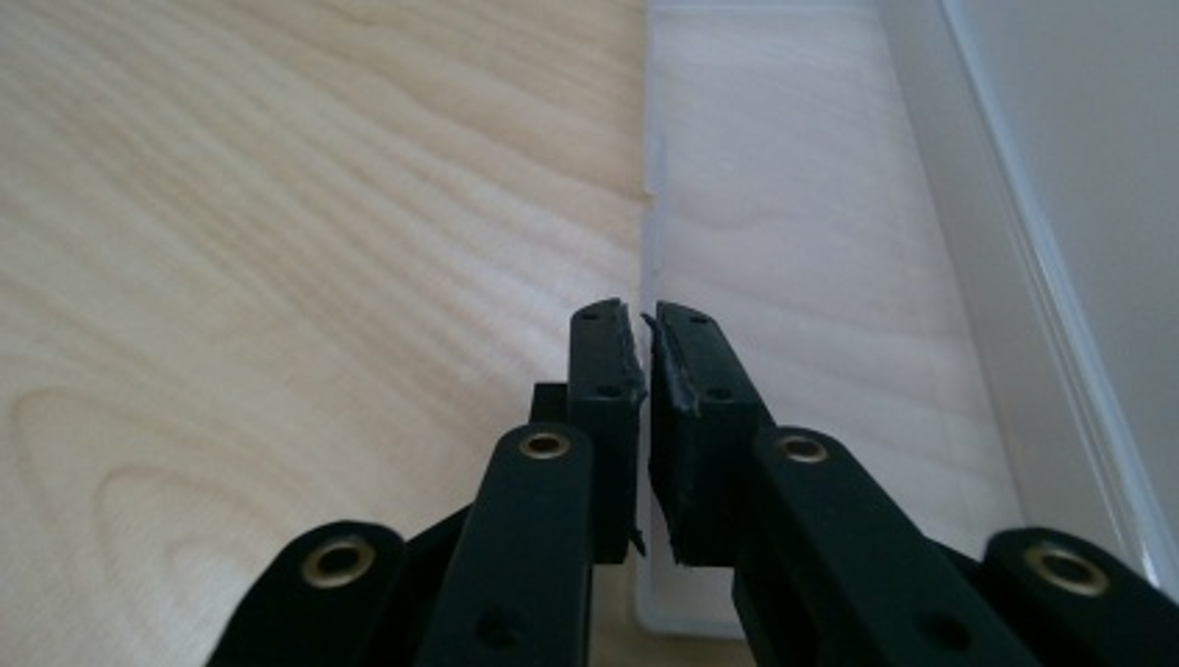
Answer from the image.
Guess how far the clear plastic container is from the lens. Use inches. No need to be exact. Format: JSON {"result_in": 6}
